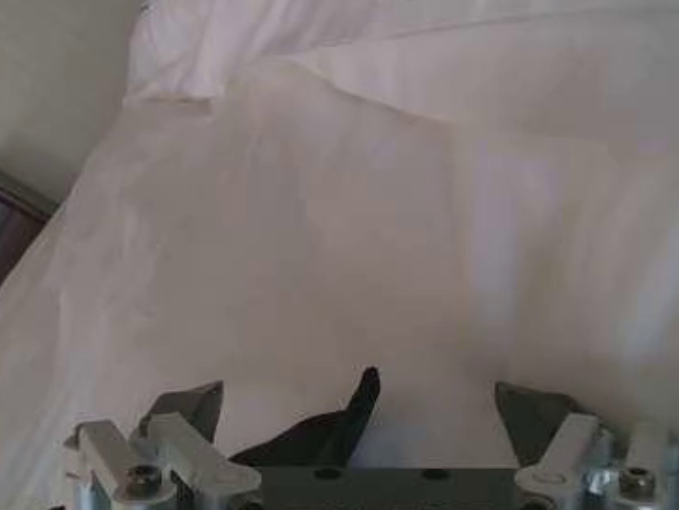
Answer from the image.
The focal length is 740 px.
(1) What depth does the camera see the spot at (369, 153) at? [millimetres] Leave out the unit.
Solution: 296
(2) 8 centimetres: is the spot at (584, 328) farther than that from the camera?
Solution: Yes.
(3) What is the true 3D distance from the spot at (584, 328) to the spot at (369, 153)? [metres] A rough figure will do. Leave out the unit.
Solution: 0.16
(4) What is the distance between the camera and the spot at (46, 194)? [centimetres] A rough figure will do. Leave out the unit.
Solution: 331
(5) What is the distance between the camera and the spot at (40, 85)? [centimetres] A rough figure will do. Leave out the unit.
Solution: 321
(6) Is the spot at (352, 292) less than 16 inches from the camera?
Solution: Yes.
